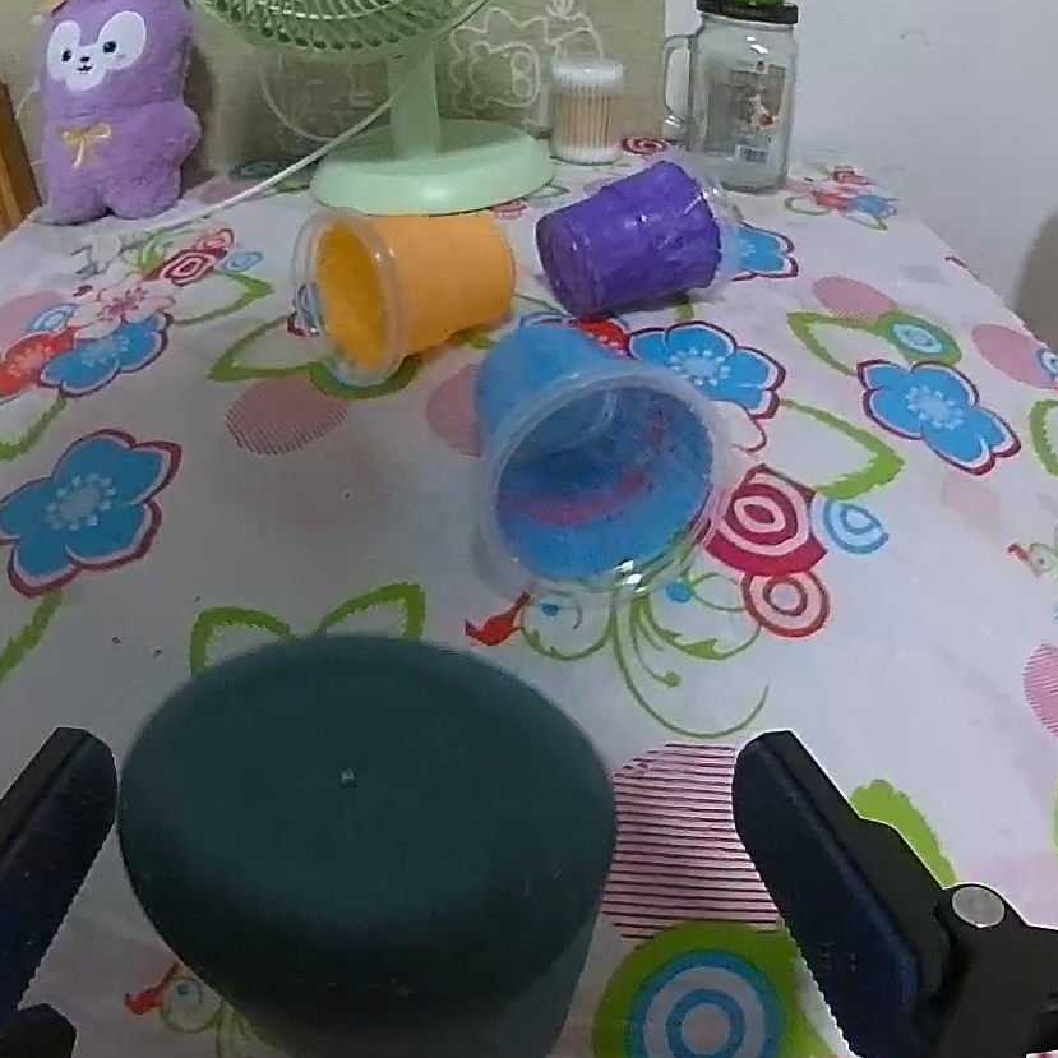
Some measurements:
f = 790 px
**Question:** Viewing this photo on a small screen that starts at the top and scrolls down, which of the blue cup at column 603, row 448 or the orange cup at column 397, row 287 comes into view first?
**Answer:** The orange cup

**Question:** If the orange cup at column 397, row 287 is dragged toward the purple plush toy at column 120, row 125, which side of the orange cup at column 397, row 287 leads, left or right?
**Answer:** Left

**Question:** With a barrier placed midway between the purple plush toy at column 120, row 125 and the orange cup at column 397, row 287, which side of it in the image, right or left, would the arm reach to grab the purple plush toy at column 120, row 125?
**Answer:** Left

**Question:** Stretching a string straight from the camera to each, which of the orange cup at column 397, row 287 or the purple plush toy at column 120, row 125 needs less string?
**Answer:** The orange cup

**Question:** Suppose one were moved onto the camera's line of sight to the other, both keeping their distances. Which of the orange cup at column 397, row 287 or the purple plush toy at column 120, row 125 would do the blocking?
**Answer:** The orange cup

